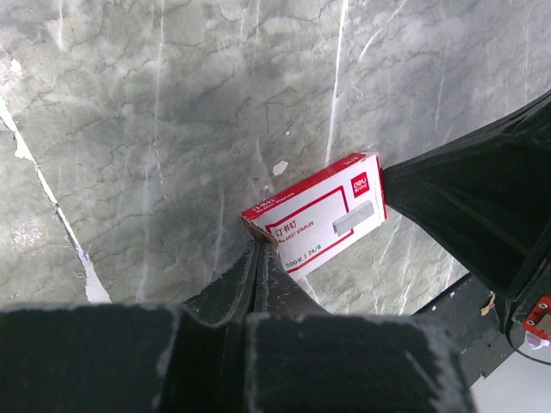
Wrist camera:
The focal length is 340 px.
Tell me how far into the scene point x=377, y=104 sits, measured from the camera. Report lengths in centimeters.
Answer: approx. 16.9 cm
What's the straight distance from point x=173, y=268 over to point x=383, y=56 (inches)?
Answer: approx. 5.5 in
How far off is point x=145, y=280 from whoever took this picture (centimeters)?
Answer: approx. 13.2 cm
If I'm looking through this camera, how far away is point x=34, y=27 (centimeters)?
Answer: approx. 9.7 cm
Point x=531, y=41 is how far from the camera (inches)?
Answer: approx. 8.7 in
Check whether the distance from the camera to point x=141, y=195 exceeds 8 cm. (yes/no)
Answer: yes
